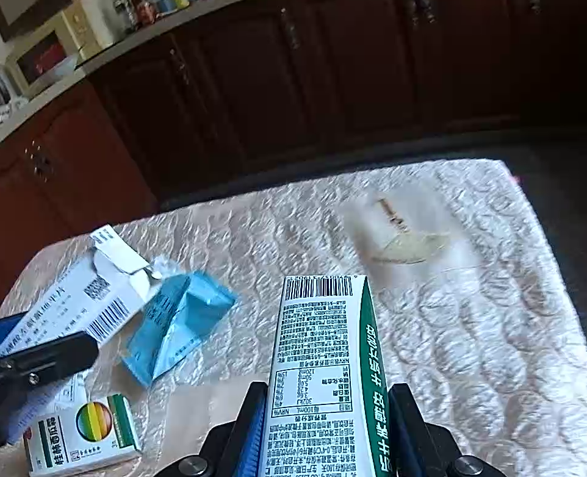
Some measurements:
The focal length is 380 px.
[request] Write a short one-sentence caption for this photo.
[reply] A robot gripper works at a table scattered with small boxes and wrappers in a kitchen.
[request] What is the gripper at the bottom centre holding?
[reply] A white and green carton
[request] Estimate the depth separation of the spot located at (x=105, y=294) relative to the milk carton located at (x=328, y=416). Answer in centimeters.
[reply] 7.8 cm
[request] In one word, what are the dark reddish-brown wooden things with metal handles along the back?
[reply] Cabinets
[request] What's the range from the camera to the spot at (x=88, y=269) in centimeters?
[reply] 18.1 cm
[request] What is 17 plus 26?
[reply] 43
